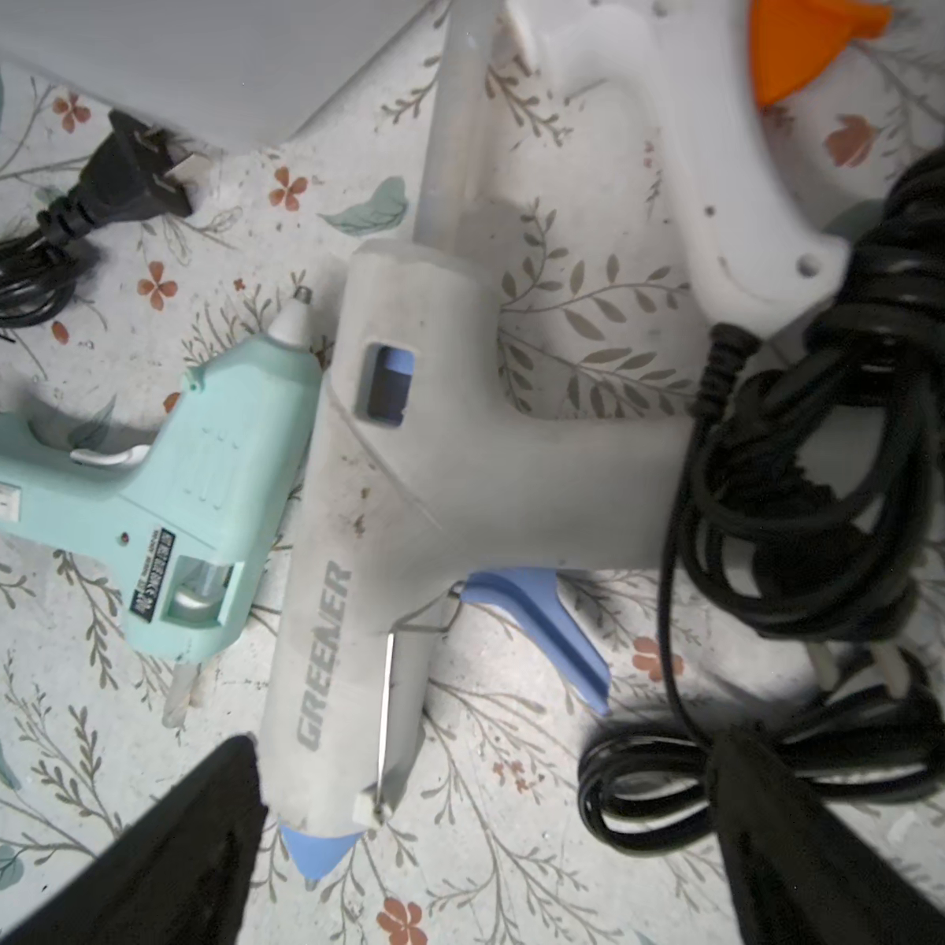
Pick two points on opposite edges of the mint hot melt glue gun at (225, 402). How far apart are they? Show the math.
Real size ≈ 10.0 cm
Edges: (81, 554), (309, 315)
Size in the image = √((309 − 81)² + (554 − 315)²) = 330 px
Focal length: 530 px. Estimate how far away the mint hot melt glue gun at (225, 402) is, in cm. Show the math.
Depth = focal length × real size ÷ size in the image = 530 × 10.0 ÷ 330 = 16.1 cm
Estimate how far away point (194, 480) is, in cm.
15.3
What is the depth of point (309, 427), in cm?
15.7
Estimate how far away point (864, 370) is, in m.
0.11
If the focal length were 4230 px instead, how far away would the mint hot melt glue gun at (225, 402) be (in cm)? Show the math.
Depth = focal length × real size ÷ size in the image = 4230 × 10.0 ÷ 330 = 128.2 cm
